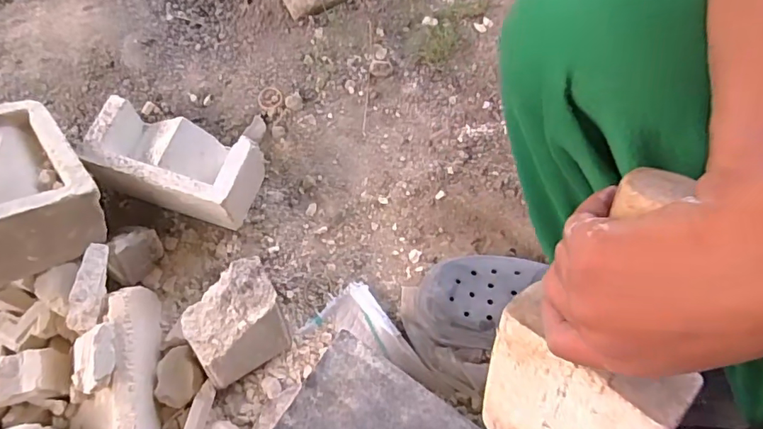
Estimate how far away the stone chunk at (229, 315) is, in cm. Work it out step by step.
Endpoints: (188, 344), (276, 291)
Physical size ≈ 12.2 cm
Size in the image = sqrt((276 - 188)^2 + (344 - 291)^2) = 103 px
Focal length ≈ 490 px
Depth = focal length * physical size / size in the image = 490 * 12.2 / 103 = 58.0 cm
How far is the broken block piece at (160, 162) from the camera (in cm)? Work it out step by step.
Endpoints: (85, 134), (259, 190)
Physical size ≈ 24.8 cm
Size in the image = sqrt((259 - 85)^2 + (190 - 134)^2) = 183 px
Depth = focal length * physical size / size in the image = 490 * 24.8 / 183 = 66.4 cm
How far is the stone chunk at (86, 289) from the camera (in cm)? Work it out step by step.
Endpoints: (95, 243), (82, 334)
Physical size ≈ 10.4 cm
Size in the image = sqrt((95 - 82)^2 + (334 - 243)^2) = 92 px
Depth = focal length * physical size / size in the image = 490 * 10.4 / 92 = 55.4 cm
